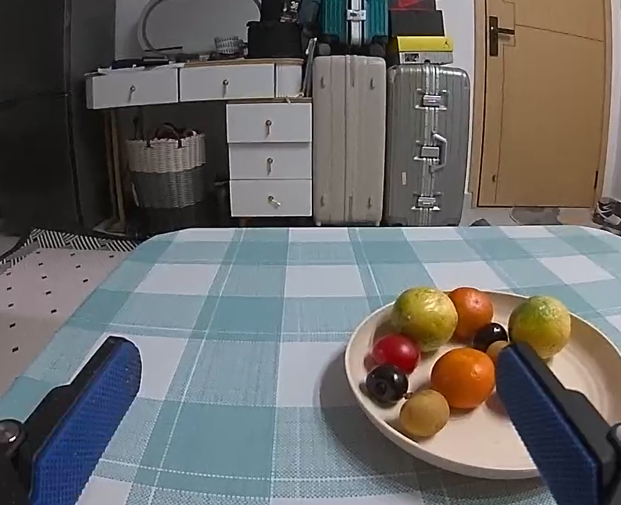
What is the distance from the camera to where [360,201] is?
1.771 metres

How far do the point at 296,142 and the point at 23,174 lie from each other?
132.0 cm

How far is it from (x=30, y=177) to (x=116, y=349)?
2.082 metres

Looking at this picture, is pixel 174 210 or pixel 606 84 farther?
pixel 606 84

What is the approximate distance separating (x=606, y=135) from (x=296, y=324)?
2.636 meters

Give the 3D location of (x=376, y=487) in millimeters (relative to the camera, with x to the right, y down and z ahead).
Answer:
(33, 124, 199)

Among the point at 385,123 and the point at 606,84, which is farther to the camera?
the point at 606,84

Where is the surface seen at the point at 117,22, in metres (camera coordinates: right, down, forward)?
(-1.060, -1.223, 1.906)

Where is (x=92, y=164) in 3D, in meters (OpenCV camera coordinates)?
(-1.046, -0.401, 1.831)

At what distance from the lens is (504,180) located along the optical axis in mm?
2250

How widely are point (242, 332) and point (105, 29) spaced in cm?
212.6

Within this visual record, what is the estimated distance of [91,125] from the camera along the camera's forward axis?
5.889ft

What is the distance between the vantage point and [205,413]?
25.2 centimetres

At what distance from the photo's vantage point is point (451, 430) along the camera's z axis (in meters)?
0.230

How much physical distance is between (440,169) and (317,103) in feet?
1.879

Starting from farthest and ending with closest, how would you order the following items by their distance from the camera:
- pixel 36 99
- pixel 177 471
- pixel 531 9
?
pixel 531 9 > pixel 36 99 > pixel 177 471

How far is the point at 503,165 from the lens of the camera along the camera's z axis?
7.270 ft

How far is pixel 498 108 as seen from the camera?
209.5cm

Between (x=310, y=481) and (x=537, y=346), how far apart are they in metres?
0.177

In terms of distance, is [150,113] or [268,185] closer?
[268,185]

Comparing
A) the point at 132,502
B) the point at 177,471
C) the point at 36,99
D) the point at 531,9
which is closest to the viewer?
the point at 132,502

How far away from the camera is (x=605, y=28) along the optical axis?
6.150ft

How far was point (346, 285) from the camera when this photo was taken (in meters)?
0.425
